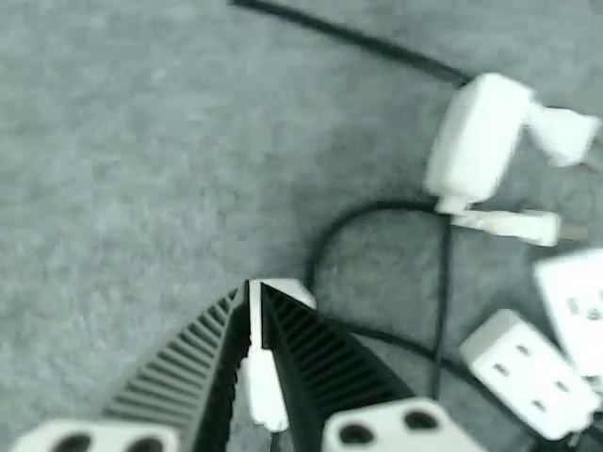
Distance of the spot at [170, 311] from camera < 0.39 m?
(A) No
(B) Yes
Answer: (B)
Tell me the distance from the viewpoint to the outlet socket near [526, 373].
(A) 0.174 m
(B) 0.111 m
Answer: (A)
